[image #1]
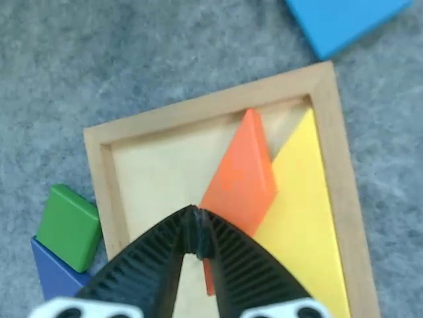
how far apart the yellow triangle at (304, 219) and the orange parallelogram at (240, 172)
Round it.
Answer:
The orange parallelogram at (240, 172) lies at a distance from the yellow triangle at (304, 219) of about 3 cm.
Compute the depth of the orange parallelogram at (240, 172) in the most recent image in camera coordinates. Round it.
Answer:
The scene depth at the orange parallelogram at (240, 172) in the most recent image is 13 cm.
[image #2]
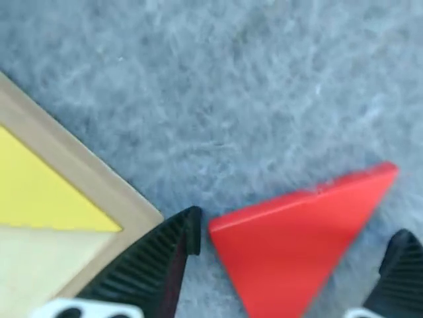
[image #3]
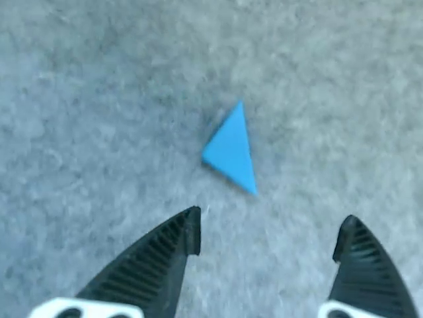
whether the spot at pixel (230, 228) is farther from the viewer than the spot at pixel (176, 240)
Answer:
yep
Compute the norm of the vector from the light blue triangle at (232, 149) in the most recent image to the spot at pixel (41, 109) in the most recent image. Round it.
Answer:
The 3D distance between the light blue triangle at (232, 149) in the most recent image and the spot at pixel (41, 109) in the most recent image comes to 11 cm.
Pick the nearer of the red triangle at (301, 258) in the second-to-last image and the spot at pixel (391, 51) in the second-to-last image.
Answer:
Of the two, the red triangle at (301, 258) in the second-to-last image and the spot at pixel (391, 51) in the second-to-last image, the one nearest the camera is the spot at pixel (391, 51) in the second-to-last image.
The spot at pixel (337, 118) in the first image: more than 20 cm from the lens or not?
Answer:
nope
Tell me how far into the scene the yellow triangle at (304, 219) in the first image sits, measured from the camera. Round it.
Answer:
The distance between the lens and the yellow triangle at (304, 219) in the first image is 13 cm.
